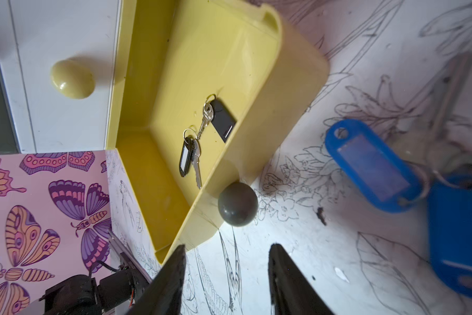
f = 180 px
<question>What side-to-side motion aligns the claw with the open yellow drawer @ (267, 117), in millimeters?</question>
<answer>19 to the right</answer>
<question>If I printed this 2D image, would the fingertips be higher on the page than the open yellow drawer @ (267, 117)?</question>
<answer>no</answer>
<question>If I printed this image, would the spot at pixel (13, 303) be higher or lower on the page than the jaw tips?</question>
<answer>lower</answer>
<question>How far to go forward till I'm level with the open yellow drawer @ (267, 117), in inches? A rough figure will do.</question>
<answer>1</answer>
